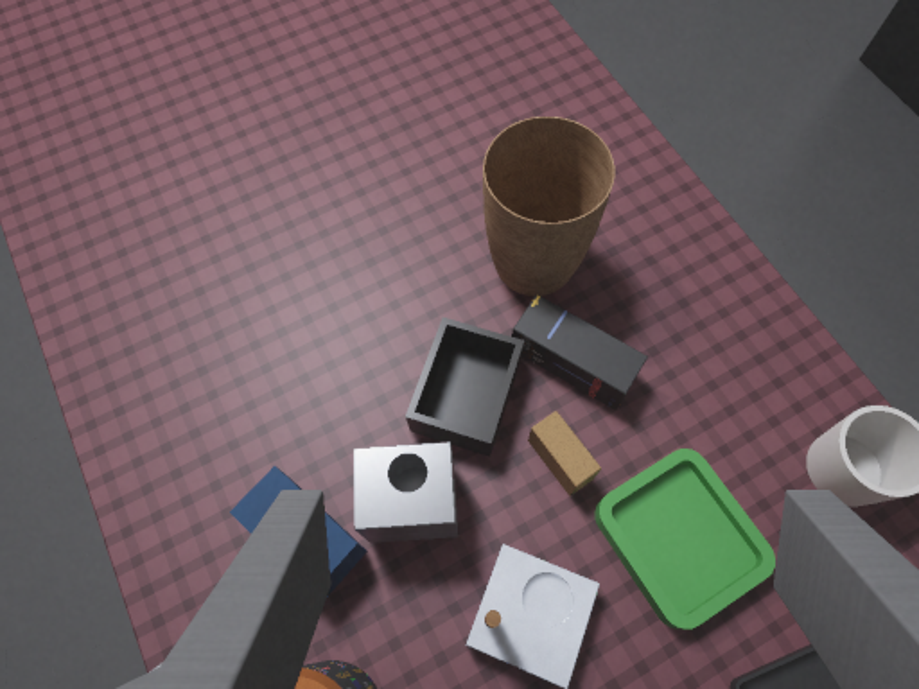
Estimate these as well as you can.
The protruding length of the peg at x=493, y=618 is 6 cm.
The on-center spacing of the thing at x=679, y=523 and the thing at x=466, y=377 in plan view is 19 cm.
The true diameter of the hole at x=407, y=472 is 3 cm.
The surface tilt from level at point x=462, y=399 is 0°.
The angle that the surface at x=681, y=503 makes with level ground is 0°.
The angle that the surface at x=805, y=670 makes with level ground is 0°.
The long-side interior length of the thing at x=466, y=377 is 7 cm.
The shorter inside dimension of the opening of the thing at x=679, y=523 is 7 cm.
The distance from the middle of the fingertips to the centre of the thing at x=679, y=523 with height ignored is 14 cm.
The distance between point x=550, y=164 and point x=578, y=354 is 15 cm.
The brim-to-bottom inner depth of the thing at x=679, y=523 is 1 cm.
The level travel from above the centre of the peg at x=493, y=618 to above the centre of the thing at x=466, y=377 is 17 cm.
